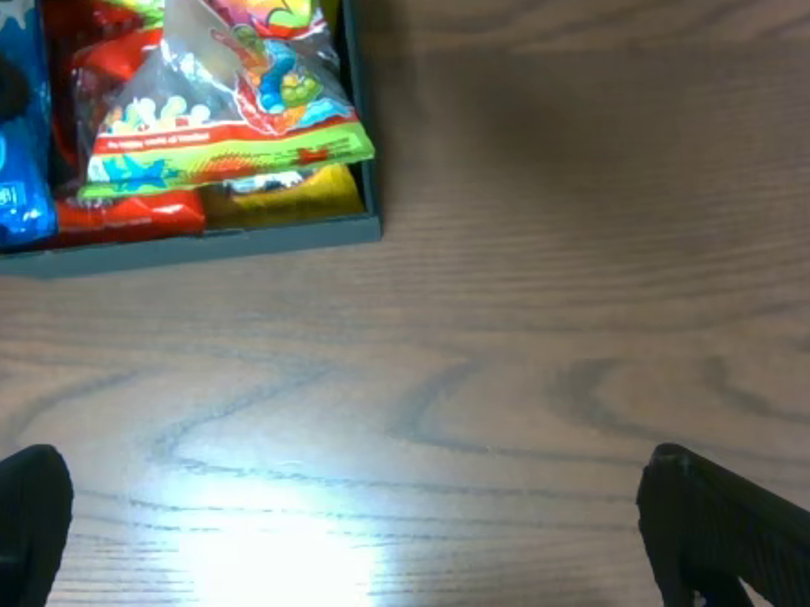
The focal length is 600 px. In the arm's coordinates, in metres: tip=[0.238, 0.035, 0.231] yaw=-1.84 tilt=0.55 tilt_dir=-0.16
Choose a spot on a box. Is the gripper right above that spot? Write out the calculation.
Box: at (19, 266)
Where the gripper would land: (377, 386)
Offset right in the image ≈ -0.174 m
Offset up in the image ≈ 0.060 m
Image right, in the arm's axes = (cos(yaw), sin(yaw)) = (cos(-1.84), sin(-1.84)) = (-0.266, -0.964)
Image up, in the arm's axes = (-sin(yaw), cos(yaw)) = (0.964, -0.266)
Move = offset right * image right + offset up * image up = -0.174 * (-0.266, -0.964) + 0.060 * (0.964, -0.266) = (0.104, 0.152) m
New position = tip + move = (0.238, 0.035) + (0.104, 0.152) = (0.342, 0.187) m
Length of the move = sqrt(0.104^2 + 0.152^2) = 0.184 m
Lined up (within 0.02 m)? 0.184 >= 0.02, so no
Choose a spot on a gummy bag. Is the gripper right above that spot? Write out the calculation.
Gummy bag: at (231, 110)
Where the gripper would land: (377, 386)
Offset right in the image ≈ -0.061 m
Offset up in the image ≈ 0.123 m
Image right, in the arm's axes = (cos(yaw), sin(yaw)) = (cos(-1.84), sin(-1.84)) = (-0.266, -0.964)
Image up, in the arm's axes = (-sin(yaw), cos(yaw)) = (0.964, -0.266)
Move = offset right * image right + offset up * image up = -0.061 * (-0.266, -0.964) + 0.123 * (0.964, -0.266) = (0.135, 0.026) m
New position = tip + move = (0.238, 0.035) + (0.135, 0.026) = (0.373, 0.061) m
Length of the move = sqrt(0.135^2 + 0.026^2) = 0.137 m
Lined up (within 0.02 m)? 0.137 >= 0.02, so no
